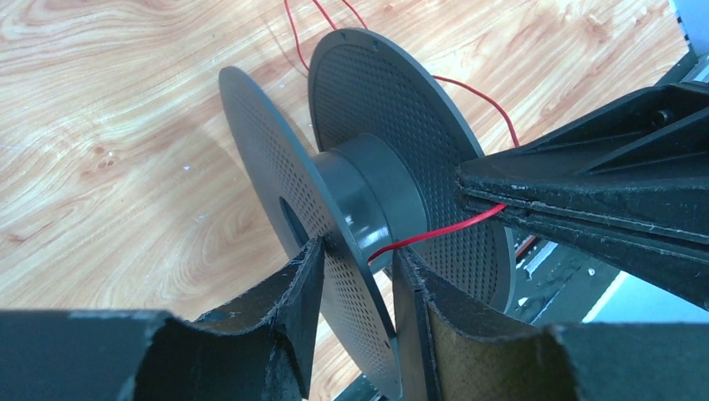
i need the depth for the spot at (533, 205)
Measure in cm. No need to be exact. 11 centimetres
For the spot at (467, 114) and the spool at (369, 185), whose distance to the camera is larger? the spot at (467, 114)
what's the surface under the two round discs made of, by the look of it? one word wood
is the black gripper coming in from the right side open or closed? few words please it's closed
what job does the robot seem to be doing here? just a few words winding red wire onto a spool
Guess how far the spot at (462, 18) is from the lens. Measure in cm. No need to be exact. 38 centimetres
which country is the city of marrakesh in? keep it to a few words morocco
